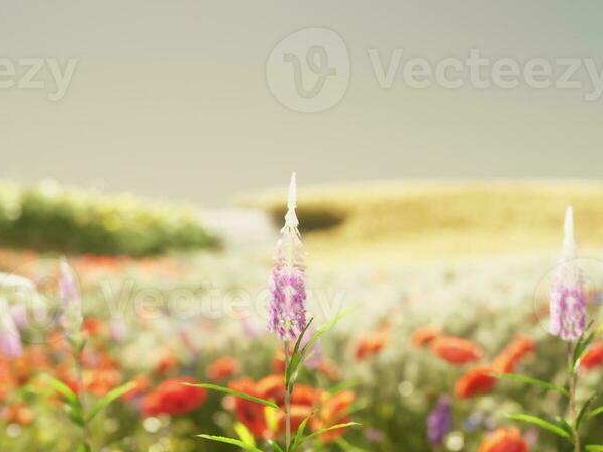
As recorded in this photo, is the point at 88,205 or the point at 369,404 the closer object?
the point at 369,404

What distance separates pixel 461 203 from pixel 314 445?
80.8ft

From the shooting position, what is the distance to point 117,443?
7.12 metres

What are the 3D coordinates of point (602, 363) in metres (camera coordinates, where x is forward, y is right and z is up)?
(5.46, 1.53, -0.70)

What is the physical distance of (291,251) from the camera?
210 cm

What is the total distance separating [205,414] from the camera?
7.77m

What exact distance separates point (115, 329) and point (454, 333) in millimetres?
3768

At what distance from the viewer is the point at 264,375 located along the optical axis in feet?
26.6

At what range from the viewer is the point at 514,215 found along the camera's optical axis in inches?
1007

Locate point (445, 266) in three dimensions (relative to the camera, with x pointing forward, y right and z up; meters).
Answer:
(12.56, 1.65, -0.46)

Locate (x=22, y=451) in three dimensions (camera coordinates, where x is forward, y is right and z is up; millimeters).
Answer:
(6992, -1654, -1377)

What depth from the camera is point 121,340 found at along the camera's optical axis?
1039 centimetres

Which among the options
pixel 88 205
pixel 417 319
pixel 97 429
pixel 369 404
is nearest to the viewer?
pixel 97 429

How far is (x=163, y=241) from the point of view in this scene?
27.0 m

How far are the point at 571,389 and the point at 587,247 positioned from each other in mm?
13165

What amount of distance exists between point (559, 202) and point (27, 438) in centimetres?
2042

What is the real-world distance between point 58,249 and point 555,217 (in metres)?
10.9

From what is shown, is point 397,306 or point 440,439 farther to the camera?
point 397,306

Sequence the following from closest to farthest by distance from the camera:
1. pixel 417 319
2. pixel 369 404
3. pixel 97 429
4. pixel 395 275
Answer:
pixel 97 429
pixel 369 404
pixel 417 319
pixel 395 275

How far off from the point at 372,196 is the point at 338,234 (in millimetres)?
4039

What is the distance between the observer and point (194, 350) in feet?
28.3

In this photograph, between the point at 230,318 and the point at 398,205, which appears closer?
the point at 230,318

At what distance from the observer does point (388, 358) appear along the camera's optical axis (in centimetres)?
710
